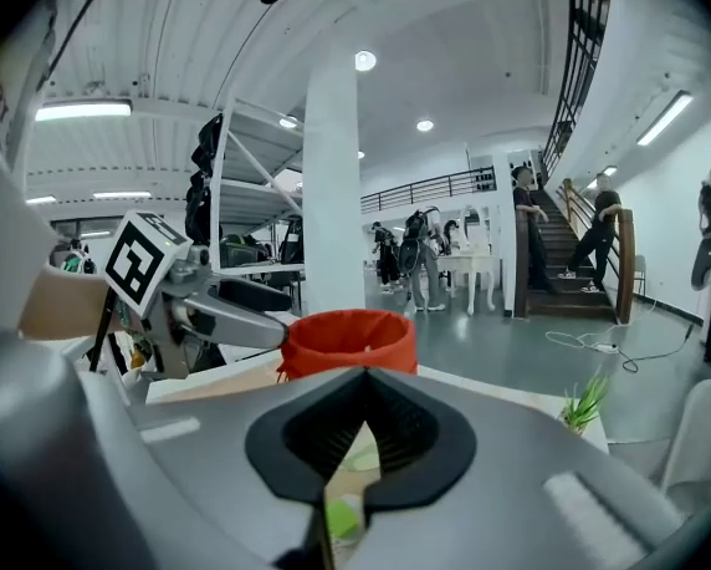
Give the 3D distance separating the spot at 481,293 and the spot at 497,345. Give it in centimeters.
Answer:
Roughly 215.1 cm in a straight line.
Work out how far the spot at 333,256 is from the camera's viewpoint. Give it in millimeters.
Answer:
Maybe 961 mm.
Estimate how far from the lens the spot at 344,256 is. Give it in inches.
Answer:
Approximately 39.1 in.
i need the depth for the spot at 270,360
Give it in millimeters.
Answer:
Maybe 508 mm.
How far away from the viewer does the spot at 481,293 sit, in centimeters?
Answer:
Close to 315.5 cm.
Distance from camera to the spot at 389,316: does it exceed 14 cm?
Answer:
Yes
